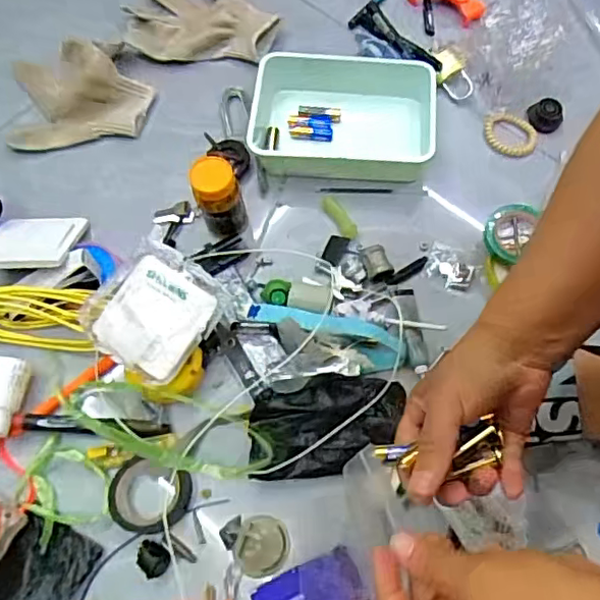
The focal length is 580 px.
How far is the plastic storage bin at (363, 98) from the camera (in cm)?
64.2
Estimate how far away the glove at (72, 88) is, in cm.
65.3
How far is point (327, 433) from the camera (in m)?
0.489
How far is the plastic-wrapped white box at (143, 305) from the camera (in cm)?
52.3
